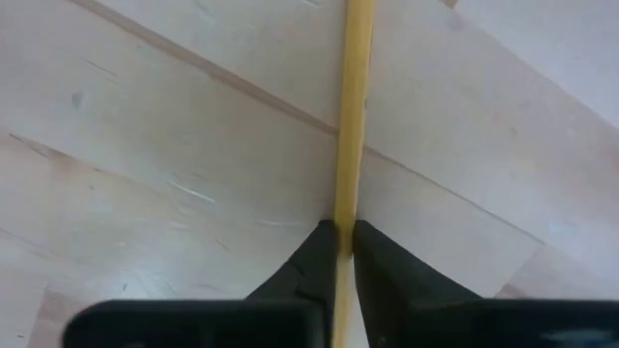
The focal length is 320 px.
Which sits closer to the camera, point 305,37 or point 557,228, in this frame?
Point 305,37 is nearer.
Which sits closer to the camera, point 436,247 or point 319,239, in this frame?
Point 319,239 is nearer.
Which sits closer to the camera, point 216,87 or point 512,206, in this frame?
Point 216,87 is nearer.
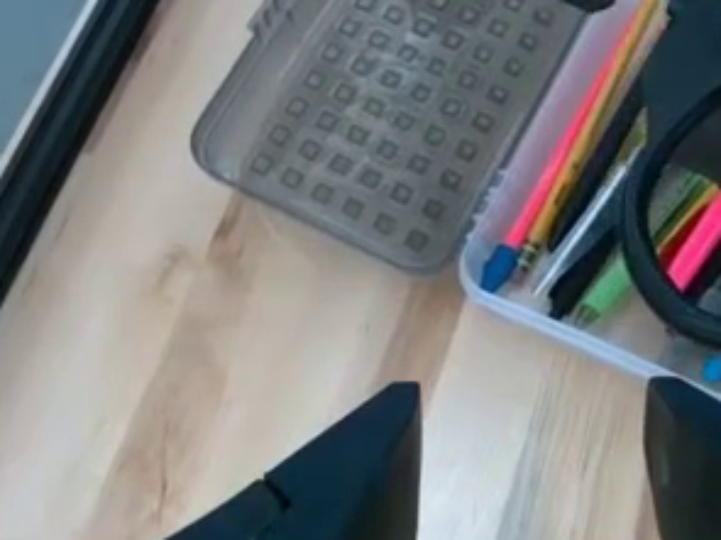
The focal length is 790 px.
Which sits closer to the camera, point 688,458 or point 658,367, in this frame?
Point 688,458 is nearer.
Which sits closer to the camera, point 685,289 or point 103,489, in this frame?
Point 685,289 is nearer.
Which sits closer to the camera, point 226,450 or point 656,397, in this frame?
Point 656,397 is nearer.
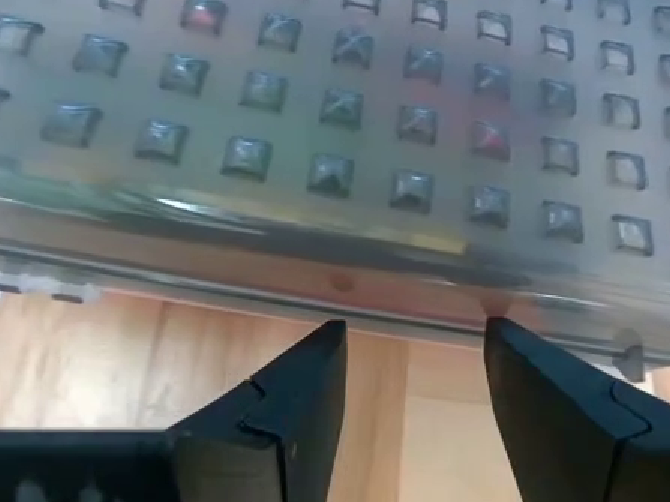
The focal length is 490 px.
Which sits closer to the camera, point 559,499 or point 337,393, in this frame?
Point 559,499 is nearer.
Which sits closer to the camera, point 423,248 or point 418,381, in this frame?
Point 423,248 is nearer.
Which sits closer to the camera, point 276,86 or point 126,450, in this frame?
Point 126,450 is nearer.
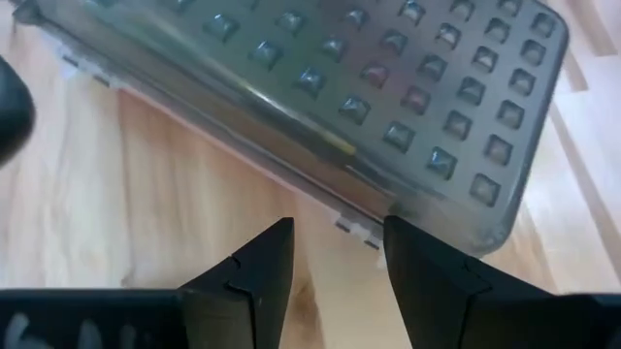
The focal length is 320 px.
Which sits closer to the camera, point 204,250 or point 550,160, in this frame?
Point 204,250 is nearer.
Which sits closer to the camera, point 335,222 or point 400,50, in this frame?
Point 400,50 is nearer.
